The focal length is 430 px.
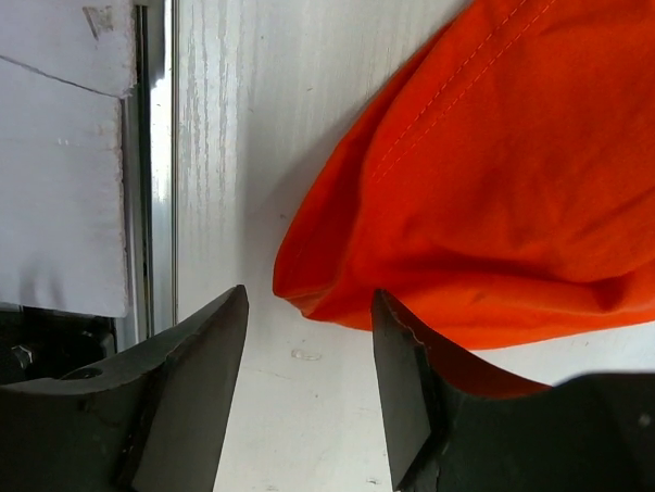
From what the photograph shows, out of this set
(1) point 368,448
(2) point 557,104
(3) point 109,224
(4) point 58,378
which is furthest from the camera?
(1) point 368,448

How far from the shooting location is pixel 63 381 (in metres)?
0.07

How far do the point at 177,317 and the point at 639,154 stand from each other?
0.593ft

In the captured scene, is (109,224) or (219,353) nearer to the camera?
(219,353)

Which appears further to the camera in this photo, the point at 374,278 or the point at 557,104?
the point at 374,278

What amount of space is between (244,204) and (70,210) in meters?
0.07

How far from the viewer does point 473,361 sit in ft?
0.28

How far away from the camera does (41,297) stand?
6.82 inches

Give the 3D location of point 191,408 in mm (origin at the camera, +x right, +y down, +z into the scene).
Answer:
(-28, 33, 87)

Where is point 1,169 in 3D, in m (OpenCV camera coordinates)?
(-0.118, -0.028, 0.152)

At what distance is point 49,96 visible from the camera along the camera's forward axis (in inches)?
5.60

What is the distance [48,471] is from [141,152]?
5.04 inches

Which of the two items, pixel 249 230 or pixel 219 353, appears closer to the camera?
pixel 219 353

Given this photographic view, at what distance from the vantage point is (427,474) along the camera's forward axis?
0.240 feet

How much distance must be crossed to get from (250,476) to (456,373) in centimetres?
19.2

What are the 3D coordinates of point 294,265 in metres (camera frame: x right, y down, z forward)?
(-0.011, 0.007, 0.146)

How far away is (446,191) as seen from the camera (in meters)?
0.16

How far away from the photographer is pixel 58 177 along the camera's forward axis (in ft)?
0.50

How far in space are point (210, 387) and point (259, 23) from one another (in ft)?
0.37

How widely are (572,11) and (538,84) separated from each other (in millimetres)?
22

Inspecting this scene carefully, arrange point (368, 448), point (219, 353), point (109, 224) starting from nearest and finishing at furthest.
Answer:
point (219, 353)
point (109, 224)
point (368, 448)

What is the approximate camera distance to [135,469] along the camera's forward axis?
0.07 m

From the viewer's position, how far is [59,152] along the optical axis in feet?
0.49
